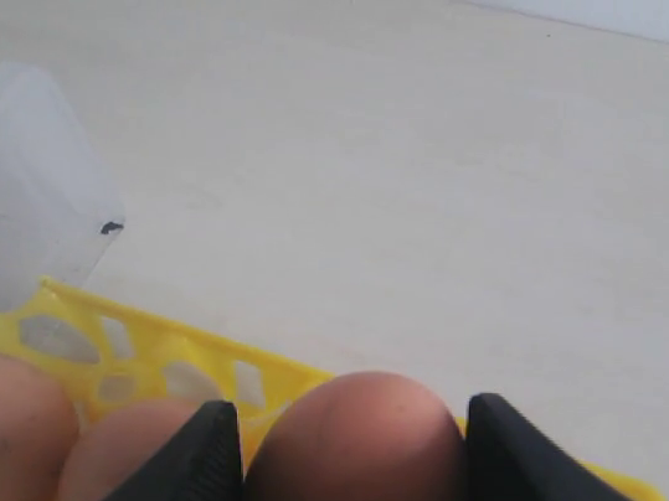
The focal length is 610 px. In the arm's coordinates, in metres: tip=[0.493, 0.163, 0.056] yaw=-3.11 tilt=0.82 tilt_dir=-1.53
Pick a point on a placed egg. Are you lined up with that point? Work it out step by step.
Placed egg: at (354, 495)
Spot straight below the gripper: (350, 445)
Offset right in the image: about 0.000 m
Offset up in the image: about -0.011 m
Image right, in the arm's axes = (cos(yaw), sin(yaw)) = (cos(-3.11), sin(-3.11)) = (-1.000, -0.032)
Image up, in the arm's axes = (-sin(yaw), cos(yaw)) = (0.032, -1.000)
Move = offset right * image right + offset up * image up = 0.000 * (-1.000, -0.032) + (-0.011) * (0.032, -1.000) = (0.000, 0.011) m
Target = tip + move = (0.493, 0.163) + (0.000, 0.011) = (0.493, 0.174) m
Length of the move = sqrt(0.000^2 + 0.011^2) = 0.011 m
Lined up (within 0.02 m)? 0.011 < 0.02, so yes
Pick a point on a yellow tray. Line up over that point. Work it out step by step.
Yellow tray: at (128, 347)
Spot straight below the gripper: (350, 445)
Offset right in the image: about -0.068 m
Offset up in the image: about 0.042 m
Image right, in the arm's axes = (cos(yaw), sin(yaw)) = (cos(-3.11), sin(-3.11)) = (-1.000, -0.032)
Image up, in the arm's axes = (-sin(yaw), cos(yaw)) = (0.032, -1.000)
Move = offset right * image right + offset up * image up = -0.068 * (-1.000, -0.032) + 0.042 * (0.032, -1.000) = (0.069, -0.040) m
Target = tip + move = (0.493, 0.163) + (0.069, -0.040) = (0.562, 0.123) m
Length of the move = sqrt(0.069^2 + (-0.040)^2) = 0.080 m
Lined up before moving (within 0.02 m)? 0.080 >= 0.02, so no
